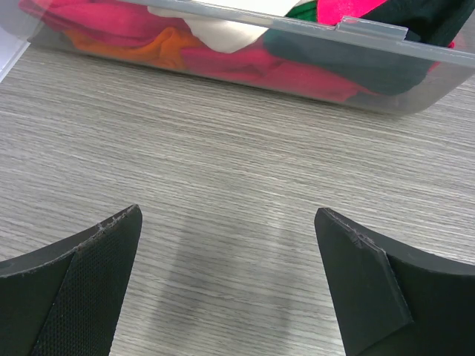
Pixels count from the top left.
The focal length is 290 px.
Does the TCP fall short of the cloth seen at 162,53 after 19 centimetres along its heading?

No

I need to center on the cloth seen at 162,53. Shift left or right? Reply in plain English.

With the gripper as reference, the cloth seen at 162,53 sits to the left.

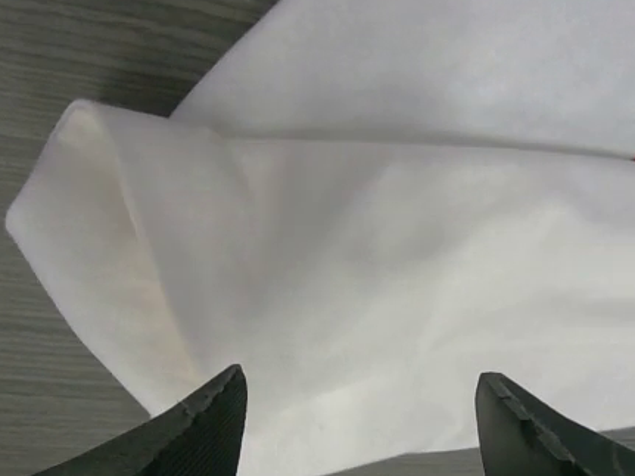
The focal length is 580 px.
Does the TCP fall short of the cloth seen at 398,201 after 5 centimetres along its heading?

Yes

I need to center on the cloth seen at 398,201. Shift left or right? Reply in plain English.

With the gripper as reference, the cloth seen at 398,201 sits to the right.

